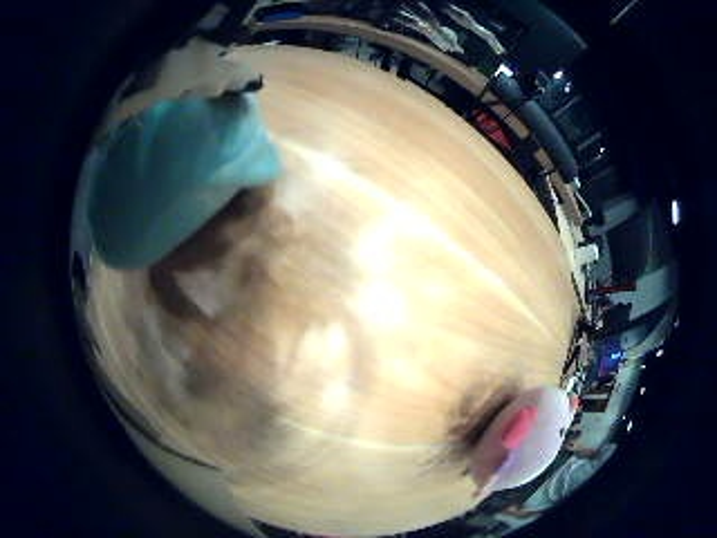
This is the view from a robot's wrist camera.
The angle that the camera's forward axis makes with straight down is 16°.
